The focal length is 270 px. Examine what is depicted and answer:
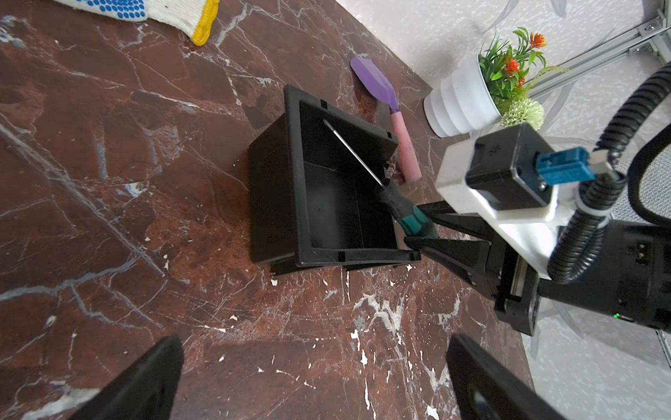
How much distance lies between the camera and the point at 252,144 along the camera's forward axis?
236 millimetres

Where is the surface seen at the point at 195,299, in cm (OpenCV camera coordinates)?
(-9.8, 5.7, 18.5)

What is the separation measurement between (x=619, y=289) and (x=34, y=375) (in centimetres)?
31.2

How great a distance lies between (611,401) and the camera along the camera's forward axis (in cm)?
58.8

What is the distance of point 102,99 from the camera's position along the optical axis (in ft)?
0.558

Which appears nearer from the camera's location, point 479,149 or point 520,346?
point 479,149

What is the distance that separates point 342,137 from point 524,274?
0.167 meters

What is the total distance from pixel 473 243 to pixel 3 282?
278 mm

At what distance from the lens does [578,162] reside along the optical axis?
0.412 feet

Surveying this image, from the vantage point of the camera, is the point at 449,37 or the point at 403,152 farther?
the point at 449,37

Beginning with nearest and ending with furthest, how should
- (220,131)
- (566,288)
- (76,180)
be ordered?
1. (76,180)
2. (566,288)
3. (220,131)

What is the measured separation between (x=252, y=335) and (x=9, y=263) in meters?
0.145

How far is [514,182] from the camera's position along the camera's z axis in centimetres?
13.4

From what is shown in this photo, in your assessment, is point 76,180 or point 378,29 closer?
point 76,180

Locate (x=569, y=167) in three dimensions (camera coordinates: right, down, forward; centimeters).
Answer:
(10.2, -1.8, 12.9)

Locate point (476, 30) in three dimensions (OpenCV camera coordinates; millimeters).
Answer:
(286, -344, 566)

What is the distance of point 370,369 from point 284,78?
12.03 inches

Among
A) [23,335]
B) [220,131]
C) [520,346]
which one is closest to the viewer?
[23,335]

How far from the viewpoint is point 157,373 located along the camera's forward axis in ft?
0.256

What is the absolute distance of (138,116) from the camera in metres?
0.184

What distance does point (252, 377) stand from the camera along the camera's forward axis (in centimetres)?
20.2

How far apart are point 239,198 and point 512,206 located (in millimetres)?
190

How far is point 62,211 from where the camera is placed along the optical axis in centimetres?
14.5
